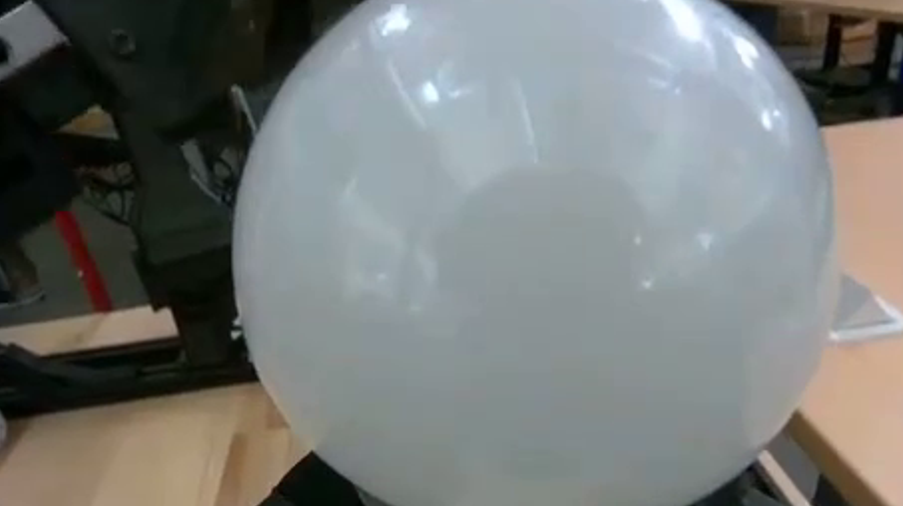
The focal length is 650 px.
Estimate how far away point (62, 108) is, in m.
0.143
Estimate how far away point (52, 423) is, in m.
0.545
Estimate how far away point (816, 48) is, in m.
3.695
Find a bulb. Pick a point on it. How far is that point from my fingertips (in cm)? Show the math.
Where the fingertips would meet: at (514, 436), depth ~ 10.9 cm
Bulb: at (537, 232), depth ~ 5.2 cm
Ahead = object depth - fingertip depth = 5.2 - 10.9 = -5.7 cm
Right of the fingertips ~ -0.4 cm
Down from the fingertips ~ -2.6 cm
Straight-line distance = sqrt(ahead**2 + right**2 + down**2) = sqrt((-5.7)**2 + (-0.4)**2 + (-2.6)**2) = 6.3 cm
